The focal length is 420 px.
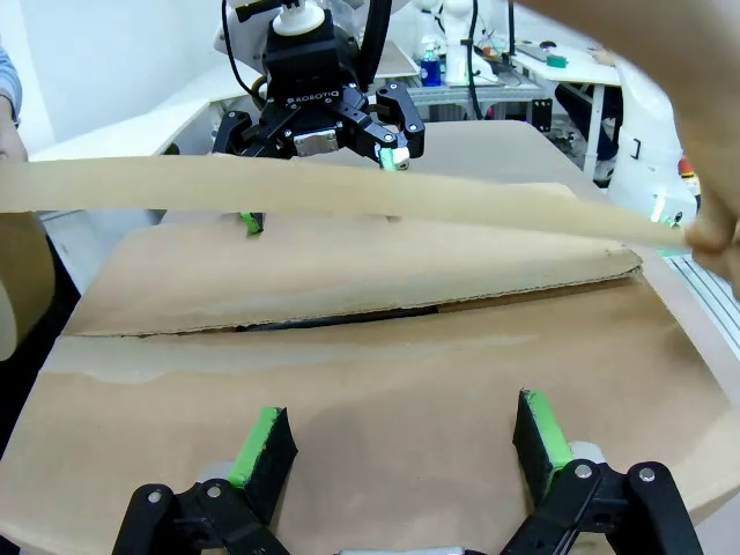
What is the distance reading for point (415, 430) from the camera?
15.2 cm

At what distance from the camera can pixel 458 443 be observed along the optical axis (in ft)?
0.48

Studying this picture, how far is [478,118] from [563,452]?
1.51 meters

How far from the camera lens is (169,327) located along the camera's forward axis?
0.21 meters

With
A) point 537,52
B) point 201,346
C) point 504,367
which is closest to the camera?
point 504,367

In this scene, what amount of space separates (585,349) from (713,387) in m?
0.07

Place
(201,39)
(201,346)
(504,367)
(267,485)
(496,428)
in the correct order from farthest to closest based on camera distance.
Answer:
(201,39) > (201,346) > (504,367) > (496,428) > (267,485)

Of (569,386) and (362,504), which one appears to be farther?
(569,386)

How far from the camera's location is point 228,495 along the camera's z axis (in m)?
0.09

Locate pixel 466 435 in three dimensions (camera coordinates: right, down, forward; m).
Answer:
(0.036, 0.057, 0.148)

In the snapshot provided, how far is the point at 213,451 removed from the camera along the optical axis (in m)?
0.15

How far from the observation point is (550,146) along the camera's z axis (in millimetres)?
604

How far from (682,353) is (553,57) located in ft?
5.88

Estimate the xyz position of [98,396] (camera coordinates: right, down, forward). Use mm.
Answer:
(-135, 56, 173)

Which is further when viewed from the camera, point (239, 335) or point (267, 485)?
point (239, 335)

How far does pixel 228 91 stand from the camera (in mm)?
1621

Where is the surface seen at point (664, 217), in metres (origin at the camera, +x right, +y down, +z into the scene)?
(0.487, -0.109, 0.567)

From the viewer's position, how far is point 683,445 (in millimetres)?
125

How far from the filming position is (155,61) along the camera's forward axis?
1897mm

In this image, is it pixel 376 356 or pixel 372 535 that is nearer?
pixel 372 535

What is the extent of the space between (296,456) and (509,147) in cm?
58.9

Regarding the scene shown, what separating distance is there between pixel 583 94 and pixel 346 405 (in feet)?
6.43

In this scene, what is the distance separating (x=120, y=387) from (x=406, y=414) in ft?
0.45
